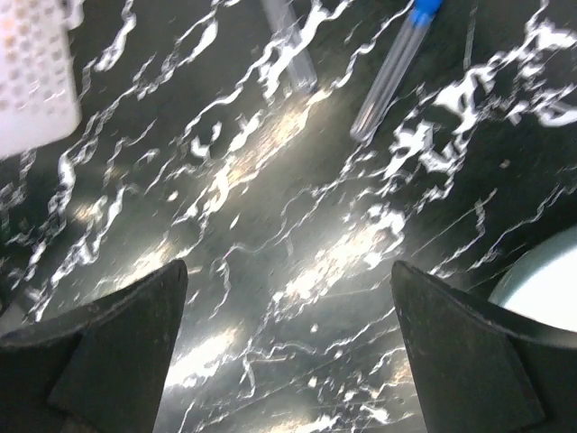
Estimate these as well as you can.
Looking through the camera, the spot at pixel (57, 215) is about 35 centimeters away.
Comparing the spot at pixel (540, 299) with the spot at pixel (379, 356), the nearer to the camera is the spot at pixel (540, 299).
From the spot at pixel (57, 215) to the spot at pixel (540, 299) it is 39 centimeters.
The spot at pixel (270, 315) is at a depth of 28 centimeters.
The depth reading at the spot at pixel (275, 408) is 30 centimeters.
